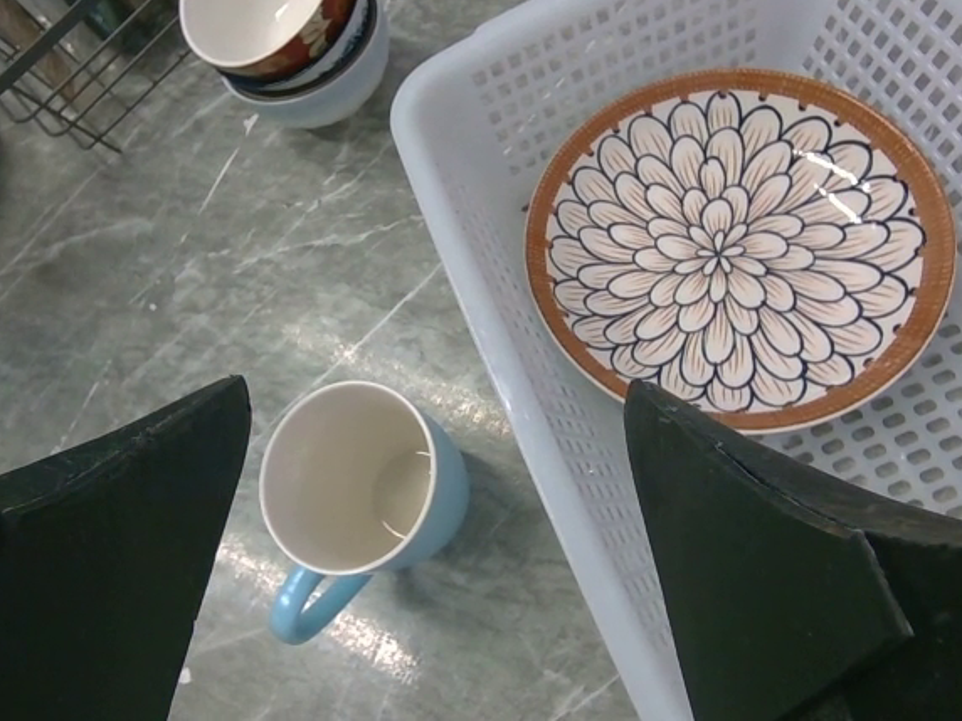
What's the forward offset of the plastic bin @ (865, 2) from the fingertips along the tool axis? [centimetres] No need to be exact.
25 centimetres

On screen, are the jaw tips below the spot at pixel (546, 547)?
no

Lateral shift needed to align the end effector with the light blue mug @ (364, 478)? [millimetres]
45 millimetres left

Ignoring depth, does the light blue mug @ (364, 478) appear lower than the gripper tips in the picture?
yes

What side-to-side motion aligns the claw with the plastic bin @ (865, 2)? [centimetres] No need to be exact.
21 centimetres right

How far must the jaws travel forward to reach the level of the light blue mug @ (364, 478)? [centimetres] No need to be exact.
8 centimetres

